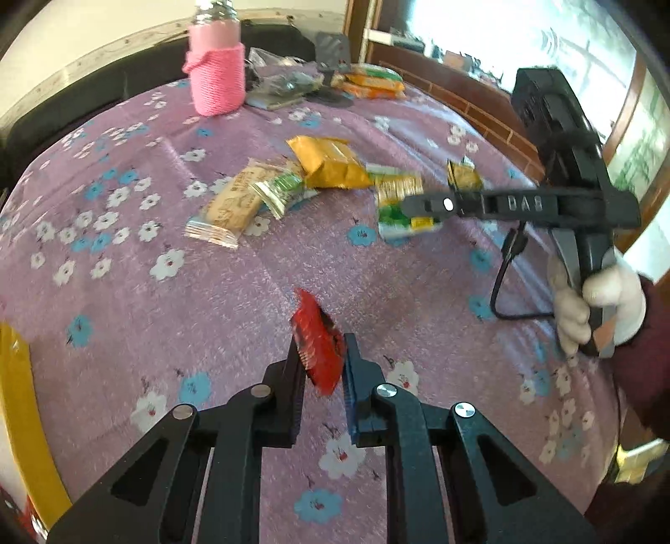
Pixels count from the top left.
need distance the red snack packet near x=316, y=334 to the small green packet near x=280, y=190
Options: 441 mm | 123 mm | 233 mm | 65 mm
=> 123 mm
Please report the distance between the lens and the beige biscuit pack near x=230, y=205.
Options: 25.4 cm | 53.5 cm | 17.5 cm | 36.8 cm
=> 17.5 cm
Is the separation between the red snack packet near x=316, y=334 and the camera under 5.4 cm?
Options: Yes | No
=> No
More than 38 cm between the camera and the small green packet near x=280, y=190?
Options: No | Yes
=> No
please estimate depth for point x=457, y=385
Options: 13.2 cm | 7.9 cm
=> 13.2 cm
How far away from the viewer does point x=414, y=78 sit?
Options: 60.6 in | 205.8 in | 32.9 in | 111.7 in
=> 32.9 in
